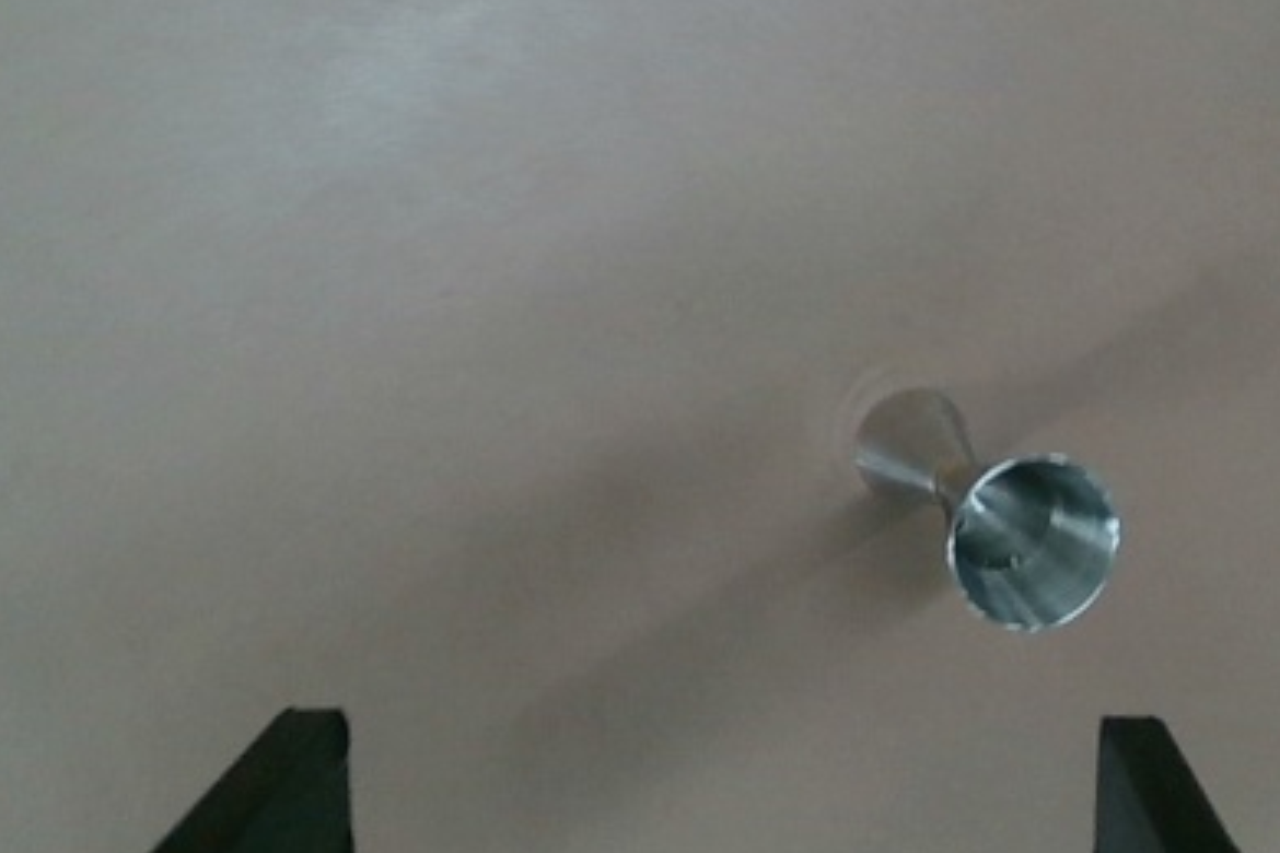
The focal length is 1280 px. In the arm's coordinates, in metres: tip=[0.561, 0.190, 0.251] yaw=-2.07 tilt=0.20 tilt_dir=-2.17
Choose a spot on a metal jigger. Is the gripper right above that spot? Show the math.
Metal jigger: pixel (1035, 523)
Where the gripper would land: (617, 362)
Offset right in the image ≈ 0.109 m
Offset up in the image ≈ -0.034 m
Image right, in the arm's axes = (cos(yaw), sin(yaw)) = (cos(-2.07), sin(-2.07)) = (-0.479, -0.878)
Image up, in the arm's axes = (-sin(yaw), cos(yaw)) = (0.878, -0.479)
Move = offset right * image right + offset up * image up = 0.109 * (-0.479, -0.878) + (-0.034) * (0.878, -0.479) = (-0.082, -0.079) m
Target = tip + move = (0.561, 0.190) + (-0.082, -0.079) = (0.479, 0.111) m
Length of the move = sqrt((-0.082)^2 + (-0.079)^2) = 0.114 m
Lined up (within 0.02 m)? 0.114 >= 0.02, so no
